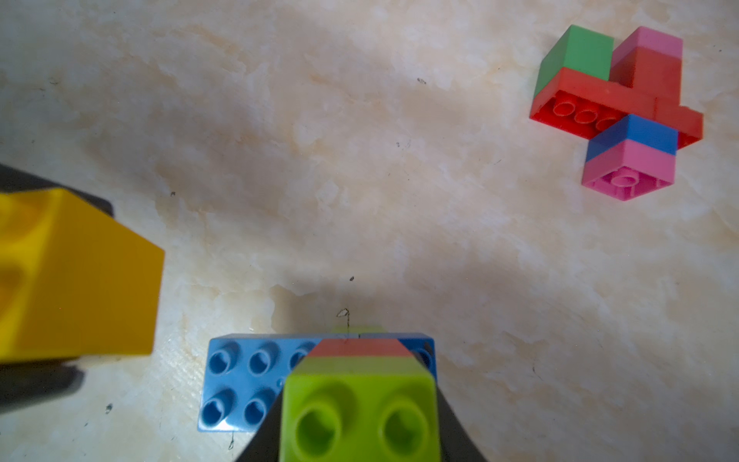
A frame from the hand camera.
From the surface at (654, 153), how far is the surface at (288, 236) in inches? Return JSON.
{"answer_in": 10}

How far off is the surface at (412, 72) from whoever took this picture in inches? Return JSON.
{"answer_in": 8}

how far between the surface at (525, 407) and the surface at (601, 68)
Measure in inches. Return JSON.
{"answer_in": 9}

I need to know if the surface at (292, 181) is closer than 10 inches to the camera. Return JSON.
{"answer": true}

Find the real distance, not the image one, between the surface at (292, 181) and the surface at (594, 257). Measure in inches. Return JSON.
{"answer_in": 9}

